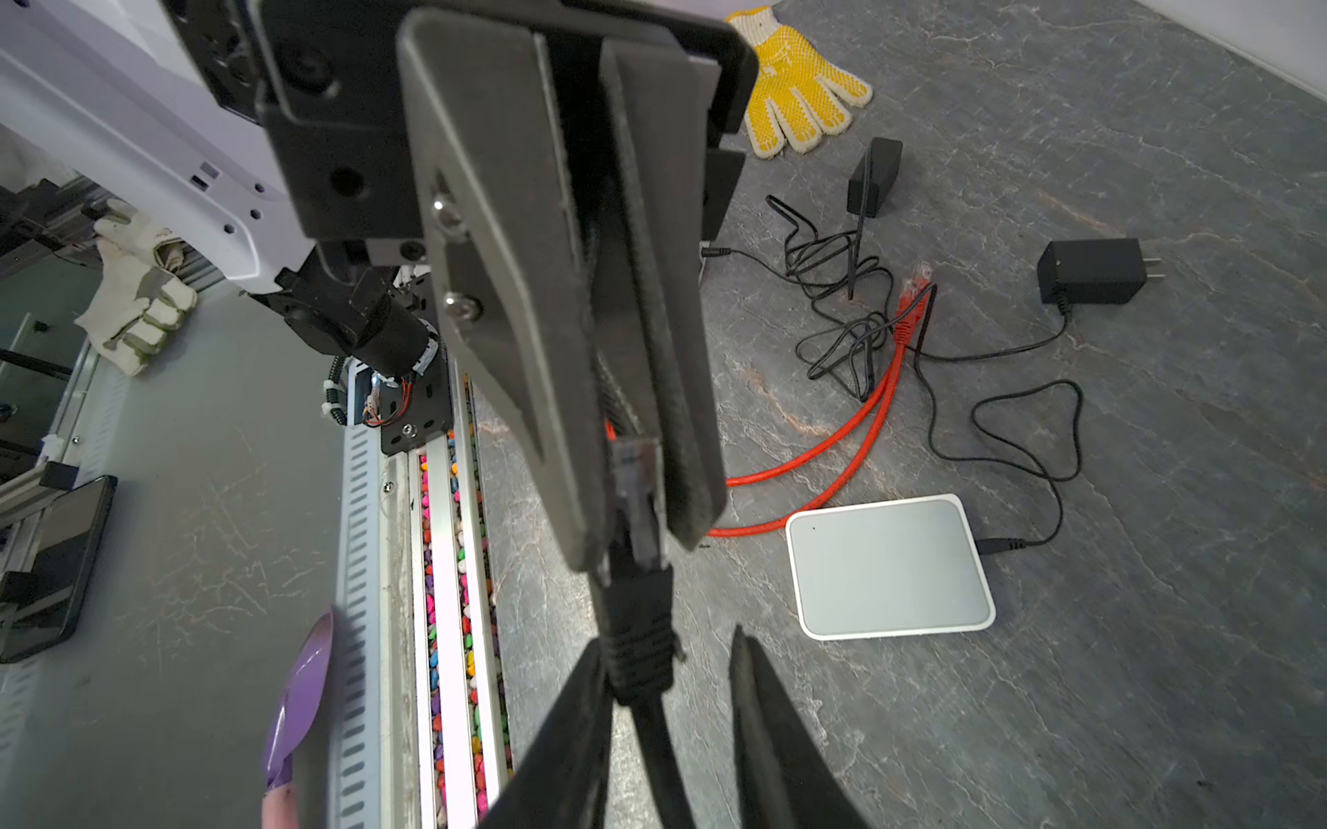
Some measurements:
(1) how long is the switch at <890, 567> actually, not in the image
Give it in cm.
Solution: 10
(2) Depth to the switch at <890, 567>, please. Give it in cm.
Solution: 28
